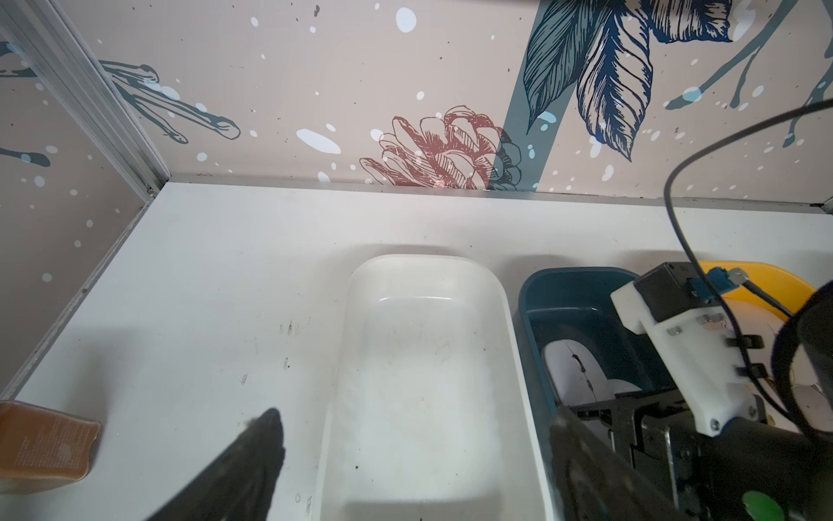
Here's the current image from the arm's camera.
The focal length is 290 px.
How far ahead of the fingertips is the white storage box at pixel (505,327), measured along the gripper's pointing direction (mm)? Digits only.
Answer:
156
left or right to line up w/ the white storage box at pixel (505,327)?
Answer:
right
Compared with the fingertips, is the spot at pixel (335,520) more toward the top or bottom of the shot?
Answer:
bottom
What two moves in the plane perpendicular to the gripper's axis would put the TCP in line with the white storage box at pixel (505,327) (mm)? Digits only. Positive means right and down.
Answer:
(86, 94)
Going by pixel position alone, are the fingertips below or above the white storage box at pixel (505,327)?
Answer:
below
